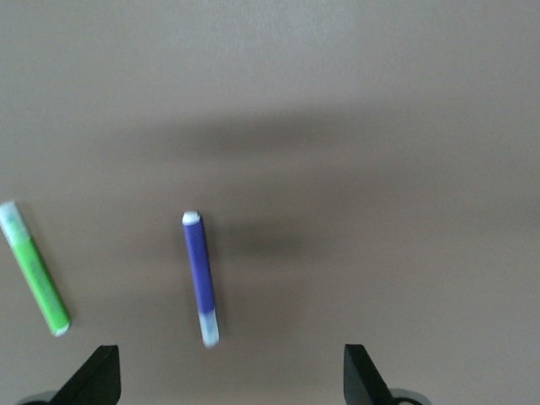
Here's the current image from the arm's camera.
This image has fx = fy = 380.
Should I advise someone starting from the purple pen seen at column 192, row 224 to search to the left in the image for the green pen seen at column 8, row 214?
Yes.
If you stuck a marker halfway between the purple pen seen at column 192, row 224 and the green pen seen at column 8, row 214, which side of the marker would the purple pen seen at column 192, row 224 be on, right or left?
Right.
